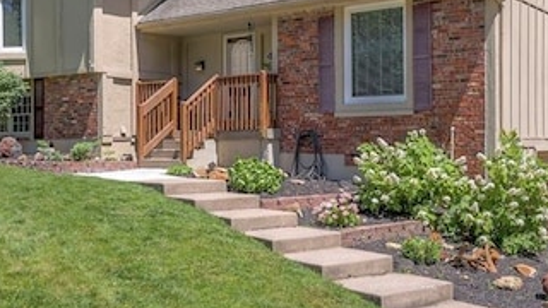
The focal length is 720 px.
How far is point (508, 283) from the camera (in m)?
7.223
